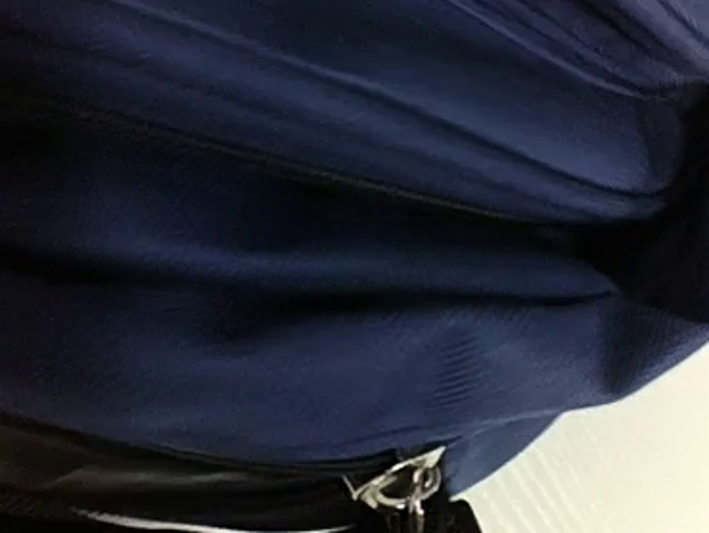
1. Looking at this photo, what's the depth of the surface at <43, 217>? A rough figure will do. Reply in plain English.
Its depth is about 78 millimetres.
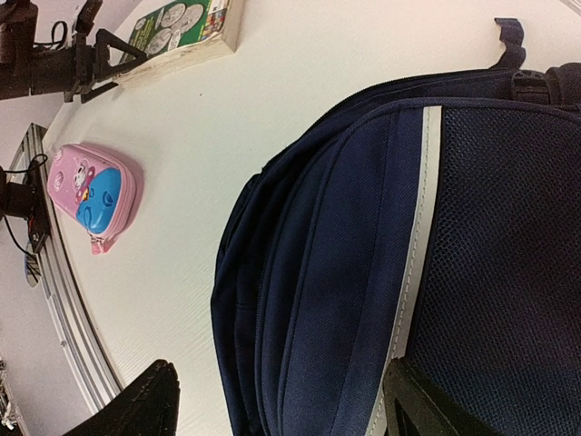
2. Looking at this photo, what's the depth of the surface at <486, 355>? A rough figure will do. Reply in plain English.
Its depth is about 110 millimetres.
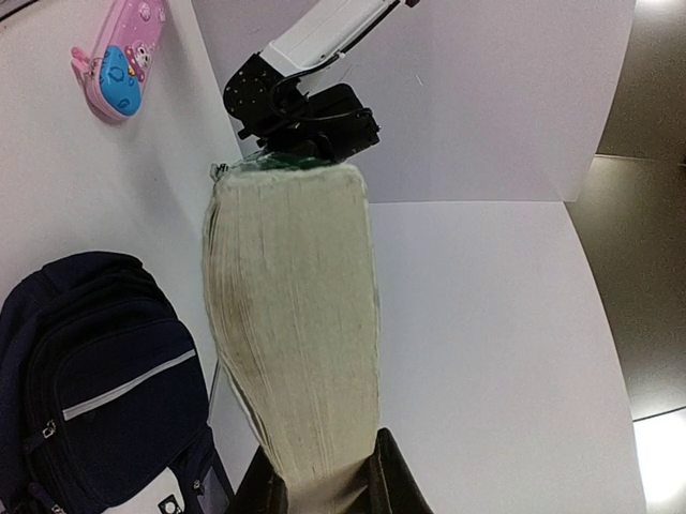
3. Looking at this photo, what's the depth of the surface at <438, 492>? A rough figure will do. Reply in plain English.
Its depth is about 573 millimetres.
